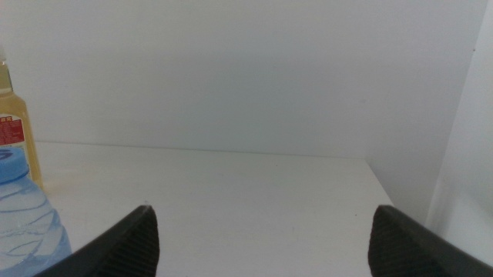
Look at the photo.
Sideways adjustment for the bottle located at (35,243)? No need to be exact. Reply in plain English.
6 inches left to line up with the bottle located at (35,243).
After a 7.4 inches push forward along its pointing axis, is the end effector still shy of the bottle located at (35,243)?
no
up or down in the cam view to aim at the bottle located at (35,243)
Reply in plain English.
Down, in its own frame.
